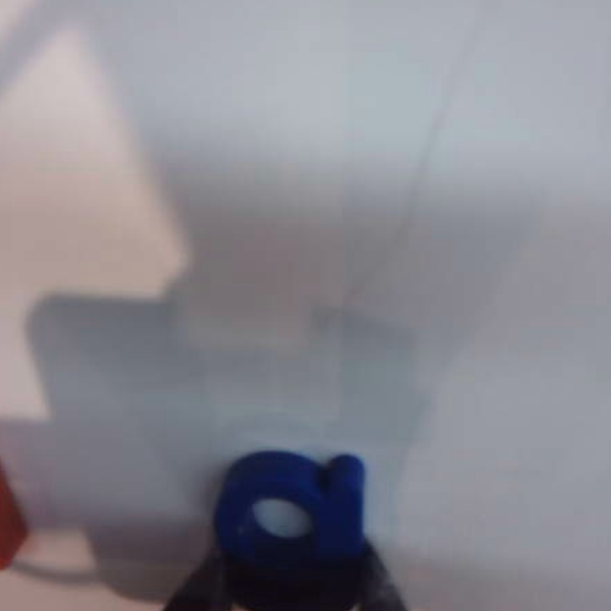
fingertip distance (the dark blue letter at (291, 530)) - 0.4 cm
